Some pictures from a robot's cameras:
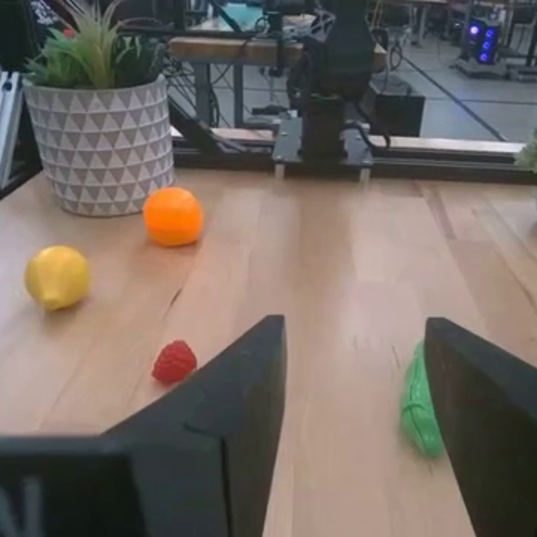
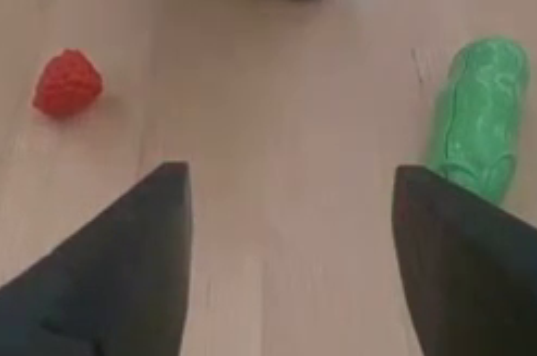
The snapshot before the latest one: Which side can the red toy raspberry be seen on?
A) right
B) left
B
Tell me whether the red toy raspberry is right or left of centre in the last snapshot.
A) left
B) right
A
